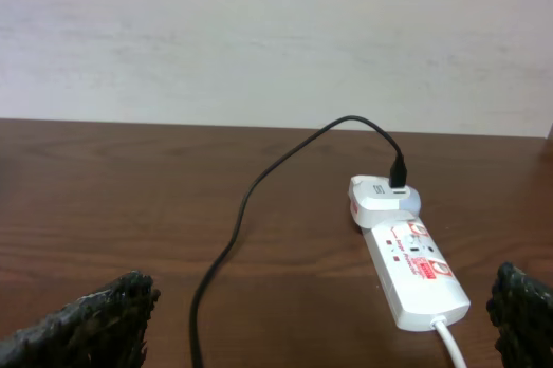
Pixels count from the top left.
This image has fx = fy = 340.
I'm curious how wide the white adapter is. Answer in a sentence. The real-world width of the white adapter is close to 0.063 m.
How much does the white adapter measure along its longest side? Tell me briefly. At its longest, the white adapter measures roughly 0.158 m.
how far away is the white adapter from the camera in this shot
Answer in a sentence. The image puts the white adapter at a depth of 0.276 m.
